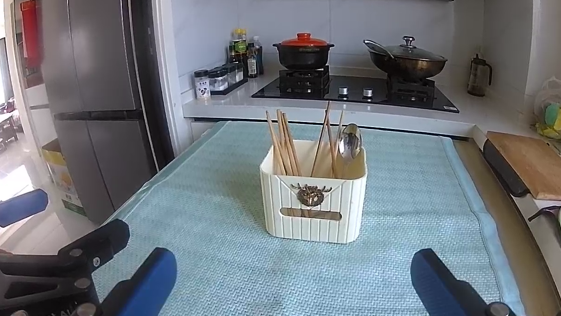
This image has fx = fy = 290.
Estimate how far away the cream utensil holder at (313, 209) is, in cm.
44.1
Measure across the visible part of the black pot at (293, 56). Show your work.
True size ≈ 19.9 cm
Edges: (279, 57), (328, 56)
Size in pixels = √((328 − 279)² + (57 − 56)²) = 49 px
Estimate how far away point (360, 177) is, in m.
0.399
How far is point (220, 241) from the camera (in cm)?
47.0
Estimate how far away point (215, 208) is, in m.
0.551
